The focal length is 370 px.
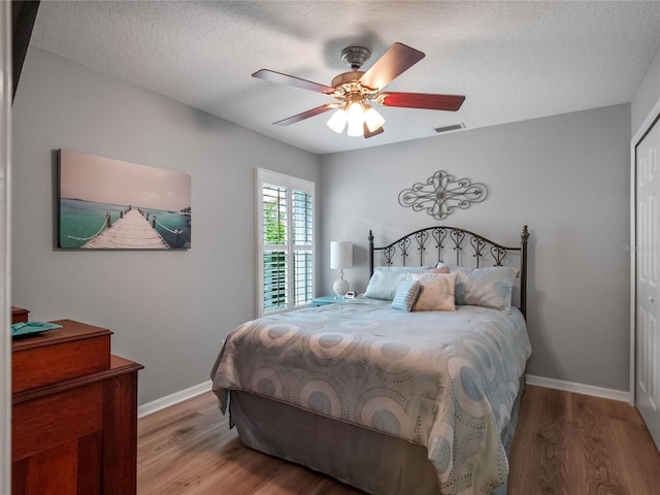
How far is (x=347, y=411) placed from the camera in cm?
189

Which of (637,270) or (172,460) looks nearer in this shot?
(172,460)

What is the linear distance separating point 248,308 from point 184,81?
84.1 inches

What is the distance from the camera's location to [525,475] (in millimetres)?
2068

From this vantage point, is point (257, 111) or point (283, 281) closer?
point (257, 111)

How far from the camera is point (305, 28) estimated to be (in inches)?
81.0

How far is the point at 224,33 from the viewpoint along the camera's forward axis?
212 cm

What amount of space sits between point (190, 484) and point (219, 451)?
1.10 feet

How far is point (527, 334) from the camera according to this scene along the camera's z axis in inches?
132

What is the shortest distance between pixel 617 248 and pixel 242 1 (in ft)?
11.1

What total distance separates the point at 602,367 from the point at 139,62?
4.31 metres

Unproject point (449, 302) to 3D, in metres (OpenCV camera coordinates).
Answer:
(0.95, 0.44, 2.93)

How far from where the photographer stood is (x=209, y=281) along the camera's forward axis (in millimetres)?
3377

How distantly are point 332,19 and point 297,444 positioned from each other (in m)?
2.39

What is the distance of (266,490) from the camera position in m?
1.97

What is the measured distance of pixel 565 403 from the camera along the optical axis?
3.02 meters

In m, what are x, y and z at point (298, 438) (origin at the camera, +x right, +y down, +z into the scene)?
(-0.18, 1.11, 2.15)

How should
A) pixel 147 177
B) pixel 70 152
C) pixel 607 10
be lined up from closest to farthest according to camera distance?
pixel 607 10
pixel 70 152
pixel 147 177

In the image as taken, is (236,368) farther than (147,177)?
No

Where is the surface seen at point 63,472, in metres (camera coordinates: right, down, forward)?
(-0.77, 0.65, 1.07)

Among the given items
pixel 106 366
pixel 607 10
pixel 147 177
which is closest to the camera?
pixel 106 366

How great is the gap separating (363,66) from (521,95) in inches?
54.7

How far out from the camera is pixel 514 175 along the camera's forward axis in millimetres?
3574
